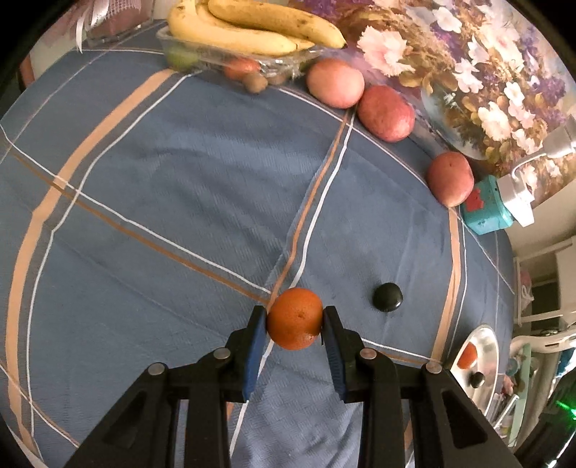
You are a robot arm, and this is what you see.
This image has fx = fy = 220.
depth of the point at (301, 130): 19.4 cm
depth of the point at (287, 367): 14.2 cm
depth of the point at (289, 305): 10.8 cm
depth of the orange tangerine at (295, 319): 10.6 cm
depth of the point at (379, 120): 21.3 cm
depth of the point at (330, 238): 17.8 cm
